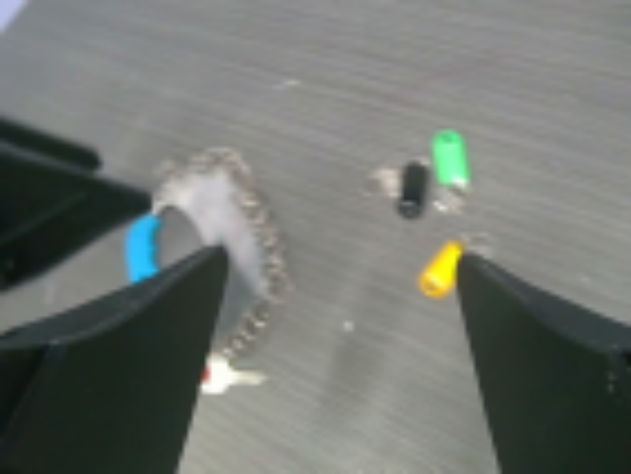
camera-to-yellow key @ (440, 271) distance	12.3 in
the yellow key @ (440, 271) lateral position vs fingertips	Right by 2.8 in
